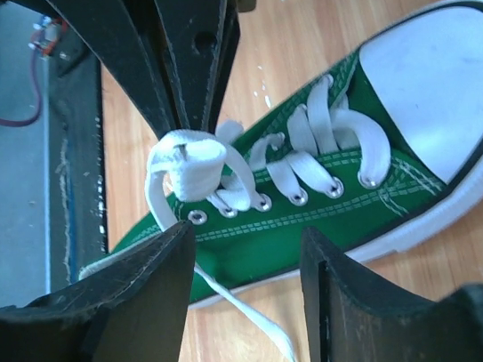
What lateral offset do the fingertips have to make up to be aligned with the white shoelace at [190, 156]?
2 centimetres left.
